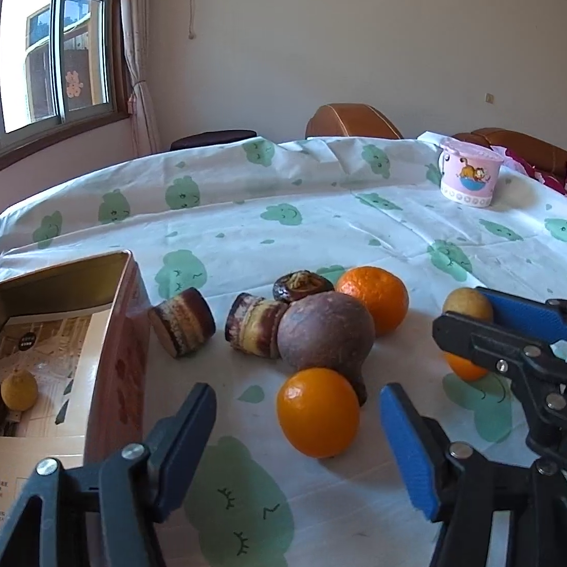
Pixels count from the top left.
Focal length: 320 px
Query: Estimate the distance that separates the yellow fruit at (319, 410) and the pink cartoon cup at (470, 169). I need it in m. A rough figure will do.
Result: 0.41 metres or so.
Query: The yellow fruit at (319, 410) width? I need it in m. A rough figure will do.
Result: Something like 0.03 metres.
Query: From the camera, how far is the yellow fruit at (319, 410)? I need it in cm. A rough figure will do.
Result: It's 12 centimetres away.
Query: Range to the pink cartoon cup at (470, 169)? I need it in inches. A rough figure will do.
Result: Looks like 14 inches.
